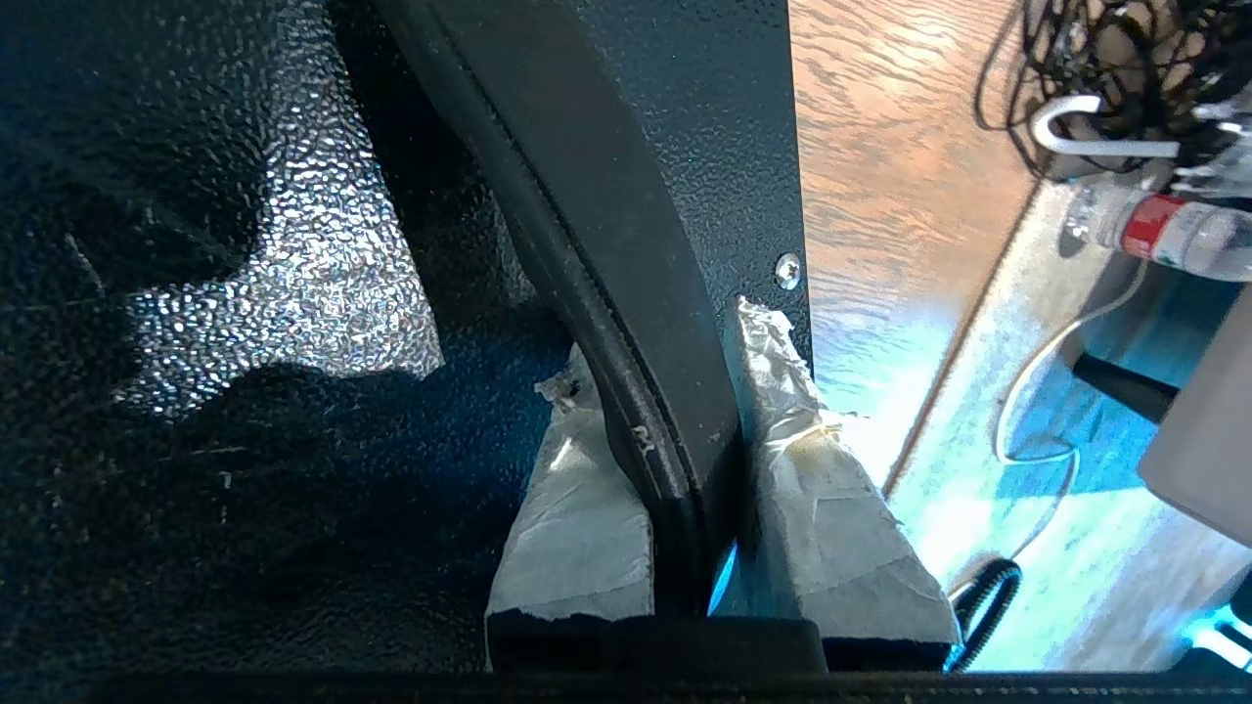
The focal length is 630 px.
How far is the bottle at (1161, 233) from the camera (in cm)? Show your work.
Physical span ≈ 7.1 cm
Edge pixels: (1156, 261), (1170, 195)
Span in pixels = √((1170 − 1156)² + (261 − 195)²) = 67 px
Depth = focal length × physical span ÷ span in pixels = 630 × 7.1 ÷ 67 = 66.8 cm
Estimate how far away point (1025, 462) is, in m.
0.90
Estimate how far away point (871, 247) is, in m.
0.58
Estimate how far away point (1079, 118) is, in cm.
62.6
